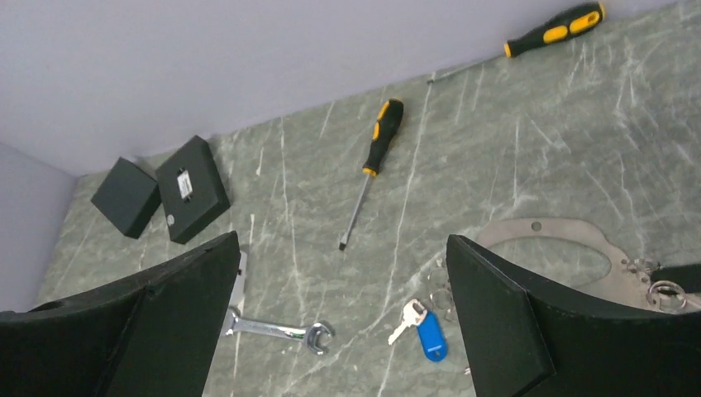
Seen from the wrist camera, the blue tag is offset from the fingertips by 3.0 in right.
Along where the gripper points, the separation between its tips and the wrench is 2.5 in.
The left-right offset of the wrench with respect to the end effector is 2.2 in left.
